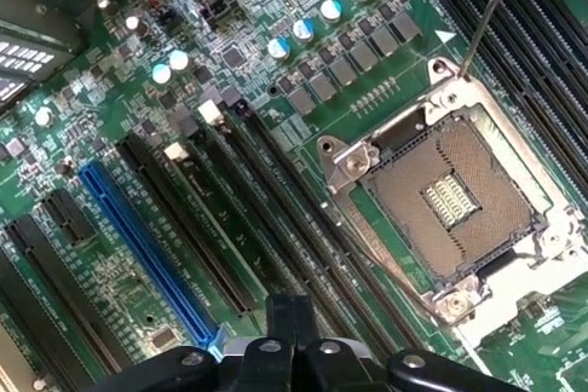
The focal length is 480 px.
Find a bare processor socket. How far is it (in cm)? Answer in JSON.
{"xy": [451, 196], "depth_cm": 19.8}
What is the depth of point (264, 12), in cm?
20.3
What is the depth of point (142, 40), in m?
0.208
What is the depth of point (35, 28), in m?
0.172
